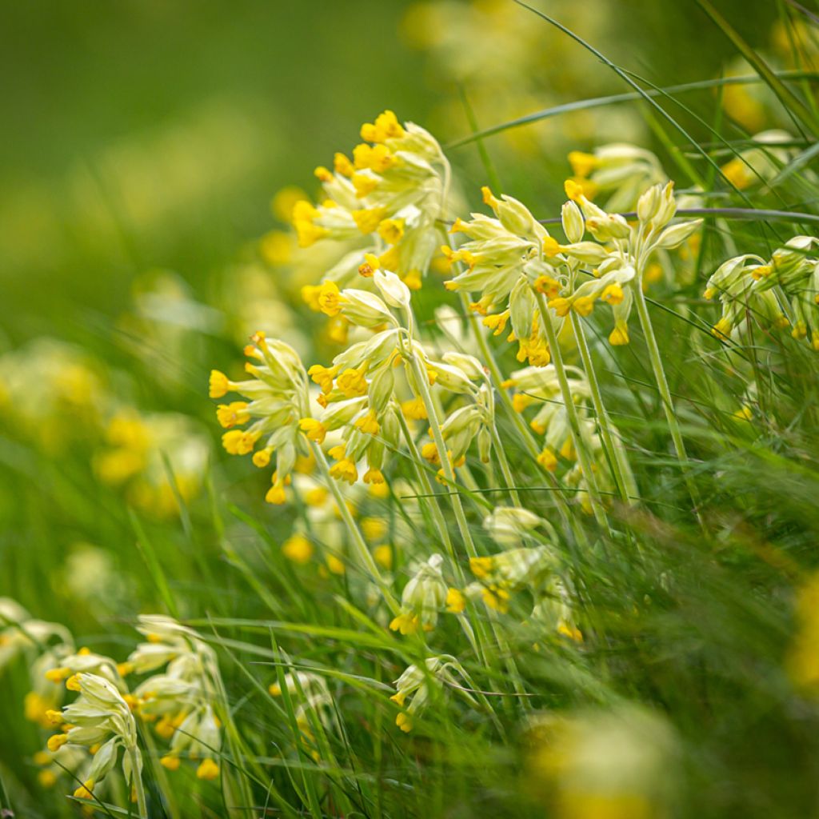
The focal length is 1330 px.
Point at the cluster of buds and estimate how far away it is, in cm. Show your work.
Location: (362, 378)
Opposite edges: (350, 483), (378, 270)
Span in the image = √((378 − 350)² + (483 − 270)²) = 215 px
Actual span ≈ 5.9 cm
Distance = focal length × actual span ÷ span in the image = 1330 × 5.9 ÷ 215 = 36.5 cm
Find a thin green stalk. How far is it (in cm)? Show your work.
Location: (663, 389)
Opposite edges: (634, 278), (701, 521)
Span in the image = √((701 − 634)² + (521 − 278)²) = 252 px
Actual span ≈ 6.5 cm
Distance = focal length × actual span ÷ span in the image = 1330 × 6.5 ÷ 252 = 34.3 cm
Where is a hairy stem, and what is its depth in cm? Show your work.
Location: (572, 414)
Opposite edges: (539, 293), (603, 525)
Span in the image = √((603 − 539)² + (525 − 293)²) = 241 px
Actual span ≈ 6.3 cm
Distance = focal length × actual span ÷ span in the image = 1330 × 6.3 ÷ 241 = 34.8 cm
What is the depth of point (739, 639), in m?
0.300
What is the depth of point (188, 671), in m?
0.393
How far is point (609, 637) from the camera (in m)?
0.328
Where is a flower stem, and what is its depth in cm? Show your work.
Location: (520, 421)
Opposite edges: (461, 293), (579, 541)
Span in the image = √((579 − 461)² + (541 − 293)²) = 275 px
Actual span ≈ 7.9 cm
Distance = focal length × actual span ÷ span in the image = 1330 × 7.9 ÷ 275 = 38.2 cm
